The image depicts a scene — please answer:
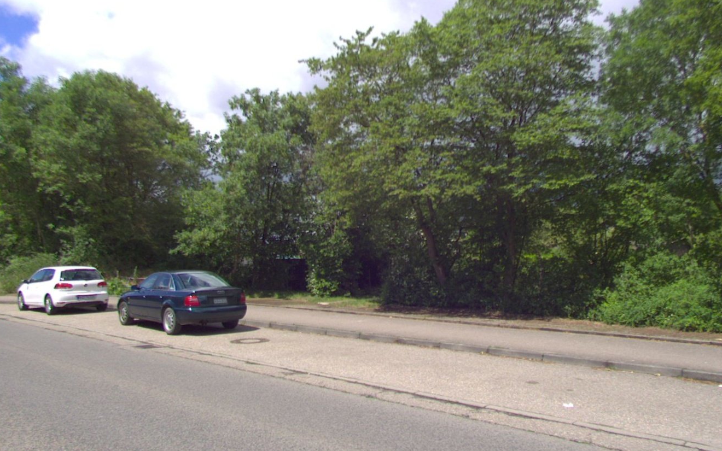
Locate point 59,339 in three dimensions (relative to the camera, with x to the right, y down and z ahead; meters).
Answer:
(-6.37, 2.35, 11.56)

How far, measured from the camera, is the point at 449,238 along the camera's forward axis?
70.0ft

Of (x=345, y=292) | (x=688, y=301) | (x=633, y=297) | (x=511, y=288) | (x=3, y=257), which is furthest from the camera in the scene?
(x=3, y=257)

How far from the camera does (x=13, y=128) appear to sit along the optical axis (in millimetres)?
27853

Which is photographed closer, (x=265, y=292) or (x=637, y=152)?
(x=637, y=152)

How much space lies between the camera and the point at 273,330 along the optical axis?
13.0m

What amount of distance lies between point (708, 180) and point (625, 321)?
16.0 feet

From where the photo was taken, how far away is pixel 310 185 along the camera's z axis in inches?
1118

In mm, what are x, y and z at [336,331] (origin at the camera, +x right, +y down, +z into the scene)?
(-526, 2255, 11850)

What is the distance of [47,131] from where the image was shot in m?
27.7

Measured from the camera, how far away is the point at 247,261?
34398 mm

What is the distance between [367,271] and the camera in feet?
97.6

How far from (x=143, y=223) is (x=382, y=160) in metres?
15.2

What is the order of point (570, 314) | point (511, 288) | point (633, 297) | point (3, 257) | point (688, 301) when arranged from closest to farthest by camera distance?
point (688, 301) → point (633, 297) → point (570, 314) → point (511, 288) → point (3, 257)

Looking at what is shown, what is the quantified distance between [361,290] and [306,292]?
11.1 ft

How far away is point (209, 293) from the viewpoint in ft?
39.9

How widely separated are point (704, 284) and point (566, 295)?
4.07 meters

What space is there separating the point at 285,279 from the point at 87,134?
40.5 ft

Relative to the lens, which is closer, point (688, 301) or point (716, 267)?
point (688, 301)

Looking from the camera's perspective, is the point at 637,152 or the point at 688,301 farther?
the point at 637,152

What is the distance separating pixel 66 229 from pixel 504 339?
26850 mm

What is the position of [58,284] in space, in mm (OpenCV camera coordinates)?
(-9350, 1789, 17006)

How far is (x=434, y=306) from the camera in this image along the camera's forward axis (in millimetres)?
21770
